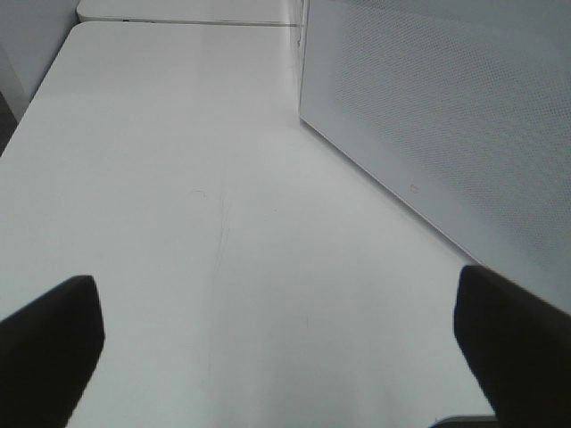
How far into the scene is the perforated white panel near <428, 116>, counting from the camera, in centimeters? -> About 37.6 cm.
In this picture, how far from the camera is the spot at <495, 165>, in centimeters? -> About 34.3 cm.
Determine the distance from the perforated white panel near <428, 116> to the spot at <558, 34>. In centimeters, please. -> About 12.0 cm.
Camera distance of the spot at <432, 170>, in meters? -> About 0.401 m.
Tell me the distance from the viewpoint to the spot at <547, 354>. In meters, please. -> About 0.086 m.
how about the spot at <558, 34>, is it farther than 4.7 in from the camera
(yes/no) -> Yes.
